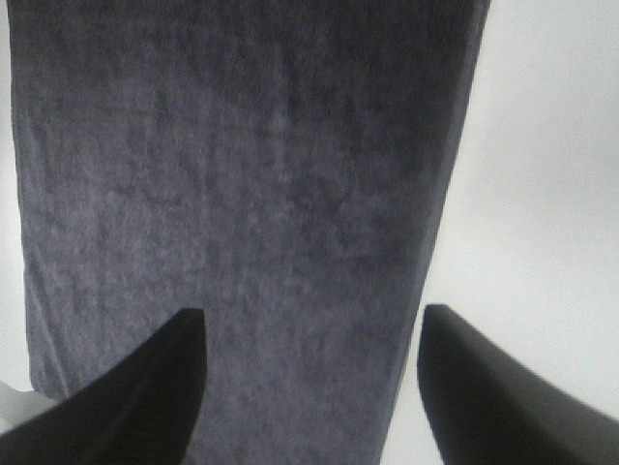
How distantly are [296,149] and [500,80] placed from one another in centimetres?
10.3

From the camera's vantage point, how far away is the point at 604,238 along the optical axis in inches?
8.25

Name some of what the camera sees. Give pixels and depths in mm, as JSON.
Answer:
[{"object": "towel", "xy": [243, 174], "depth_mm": 274}]

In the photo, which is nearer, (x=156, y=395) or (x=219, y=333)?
(x=156, y=395)

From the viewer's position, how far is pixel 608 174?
20.2cm

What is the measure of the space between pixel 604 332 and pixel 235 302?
0.667ft

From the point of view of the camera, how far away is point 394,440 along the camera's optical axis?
0.956 feet

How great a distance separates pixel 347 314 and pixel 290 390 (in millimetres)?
76

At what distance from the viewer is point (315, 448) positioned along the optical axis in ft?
1.052

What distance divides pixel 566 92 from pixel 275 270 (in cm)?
17.6

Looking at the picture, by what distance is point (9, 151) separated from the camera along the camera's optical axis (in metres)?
0.354

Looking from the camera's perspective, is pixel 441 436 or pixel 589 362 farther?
pixel 589 362

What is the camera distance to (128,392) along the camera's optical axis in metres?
0.079

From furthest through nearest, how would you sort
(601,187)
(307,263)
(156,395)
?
1. (307,263)
2. (601,187)
3. (156,395)

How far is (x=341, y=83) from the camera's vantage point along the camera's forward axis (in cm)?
23.4

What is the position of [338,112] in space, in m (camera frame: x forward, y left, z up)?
(0.239, -0.014, 0.051)

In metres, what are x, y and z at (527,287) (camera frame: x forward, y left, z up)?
(0.230, -0.103, -0.034)

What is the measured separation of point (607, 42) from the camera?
0.618 feet
